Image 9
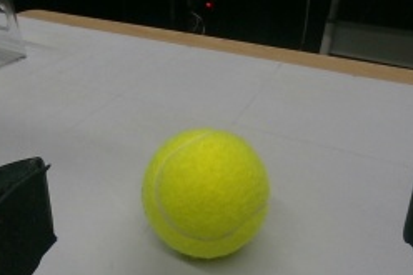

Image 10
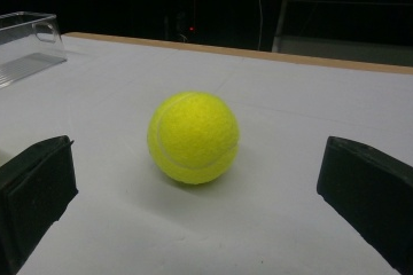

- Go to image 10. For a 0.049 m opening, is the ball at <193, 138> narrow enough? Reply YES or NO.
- NO.
